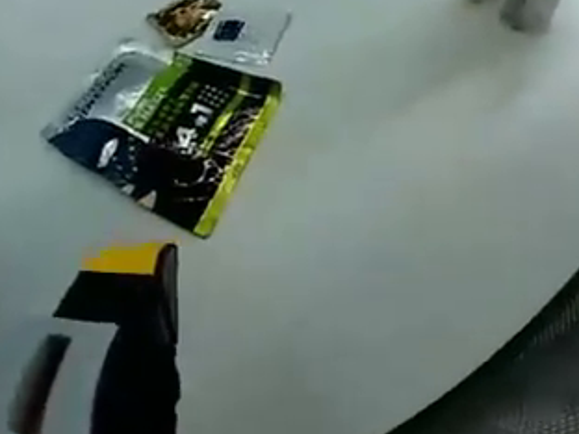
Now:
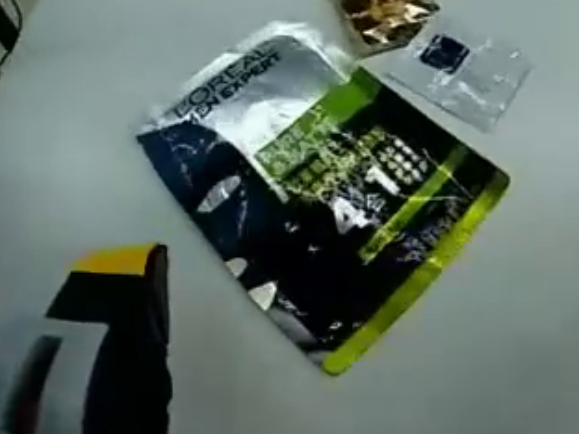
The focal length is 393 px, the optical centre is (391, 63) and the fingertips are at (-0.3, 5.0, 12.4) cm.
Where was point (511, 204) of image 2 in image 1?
[289, 99]
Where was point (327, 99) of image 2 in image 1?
[159, 77]
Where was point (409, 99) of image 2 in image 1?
[210, 60]
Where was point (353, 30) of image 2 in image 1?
[168, 35]
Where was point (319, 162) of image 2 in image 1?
[162, 112]
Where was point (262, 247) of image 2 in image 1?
[141, 172]
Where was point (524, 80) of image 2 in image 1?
[288, 26]
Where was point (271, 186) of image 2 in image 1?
[137, 136]
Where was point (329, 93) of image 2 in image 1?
[160, 74]
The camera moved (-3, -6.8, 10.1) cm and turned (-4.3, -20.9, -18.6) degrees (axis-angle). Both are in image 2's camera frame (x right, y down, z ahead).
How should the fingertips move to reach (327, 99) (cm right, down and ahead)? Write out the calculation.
Match in image 1: (159, 77)
Lens distortion: too large to triangulate
Estimated depth ≈ 19.7 cm
Right of the camera = (x − centre x) × depth / focal length = (327 − 391) × 19.7 / 393 = -3.2 cm
Down from the camera = (y − centre y) × depth / focal length = (99 − 63) × 19.7 / 393 = 1.8 cm
From the fingertips = (right, down, depth) − fingertips = (-3.2, 1.8, 19.7) − (-0.3, 5.0, 12.4) = (-2.9, -3.2, 7.3) cm
If I closed now, would that point be between the fingertips? no
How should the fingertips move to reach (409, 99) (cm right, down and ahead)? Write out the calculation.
Match in image 1: (210, 60)
Lens distortion: noticeable, but triangulation still works here
With the camera's turn undone = (210, 60) rotated by (4.3, 20.9, 18.6) degrees = (376, 1)
Shift in y = 1 − 99 = -98 px
Pixels from centre = 1 − 63 = -62 px
Depth = (focal length × move down − pixels from centre × move ahead) / shift = (393 × (-6.8) − (-62) × 10.1) / (-98) = (-2672.4 − (-626.2)) / (-98) = -2046.2 / (-98) = 20.9 cm
Right of the camera = (x − centre x) × depth / focal length = (409 − 391) × 20.9 / 393 = 1.0 cm
Down from the camera = (y − centre y) × depth / focal length = (99 − 63) × 20.9 / 393 = 1.9 cm
From the fingertips = (right, down, depth) − fingertips = (1.0, 1.9, 20.9) − (-0.3, 5.0, 12.4) = (1.3, -3.1, 8.5) cm
If I closed now, would that point be between the fingertips? no
